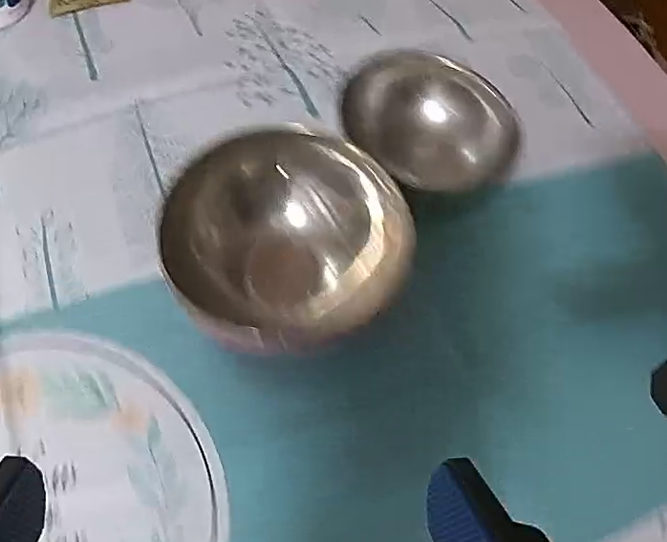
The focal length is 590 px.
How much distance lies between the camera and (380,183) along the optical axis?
294mm

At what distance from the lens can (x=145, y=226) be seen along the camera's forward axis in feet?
1.125

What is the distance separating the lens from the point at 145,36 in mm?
427

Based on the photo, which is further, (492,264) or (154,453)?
(492,264)

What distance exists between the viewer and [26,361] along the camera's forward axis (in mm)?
293

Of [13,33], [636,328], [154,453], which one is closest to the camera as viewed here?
[154,453]

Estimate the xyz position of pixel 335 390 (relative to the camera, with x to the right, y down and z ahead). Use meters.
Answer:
(0.002, 0.063, 0.307)

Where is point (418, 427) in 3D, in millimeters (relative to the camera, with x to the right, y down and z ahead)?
(46, 81, 302)

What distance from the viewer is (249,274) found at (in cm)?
30.4

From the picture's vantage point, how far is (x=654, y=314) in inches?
13.89

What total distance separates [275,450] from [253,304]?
0.075m

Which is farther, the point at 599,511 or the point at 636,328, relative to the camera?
the point at 636,328

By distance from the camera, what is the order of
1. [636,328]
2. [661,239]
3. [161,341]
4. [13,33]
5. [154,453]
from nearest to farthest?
[154,453], [161,341], [636,328], [661,239], [13,33]

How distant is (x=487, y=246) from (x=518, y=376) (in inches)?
3.31

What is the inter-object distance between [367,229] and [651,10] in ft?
6.285

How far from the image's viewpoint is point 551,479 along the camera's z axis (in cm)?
29.6

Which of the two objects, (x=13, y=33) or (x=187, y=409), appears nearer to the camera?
(x=187, y=409)

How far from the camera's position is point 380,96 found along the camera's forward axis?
1.141ft

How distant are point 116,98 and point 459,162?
24.1 centimetres

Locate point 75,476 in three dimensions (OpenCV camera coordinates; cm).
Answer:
(-13.0, 10.6, 26.8)

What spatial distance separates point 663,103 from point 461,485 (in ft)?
1.598

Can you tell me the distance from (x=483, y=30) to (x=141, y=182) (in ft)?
1.032

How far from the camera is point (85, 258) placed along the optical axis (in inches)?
12.92
